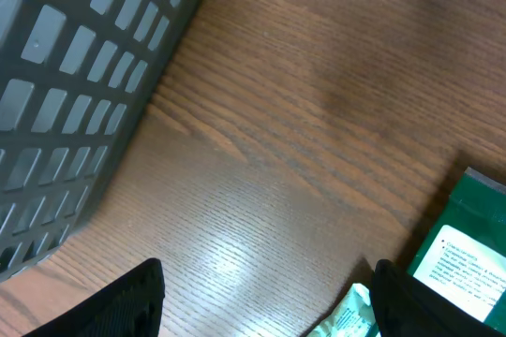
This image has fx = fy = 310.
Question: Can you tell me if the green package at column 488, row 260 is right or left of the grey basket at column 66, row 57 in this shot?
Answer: right

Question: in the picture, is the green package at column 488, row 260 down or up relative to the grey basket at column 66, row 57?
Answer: down

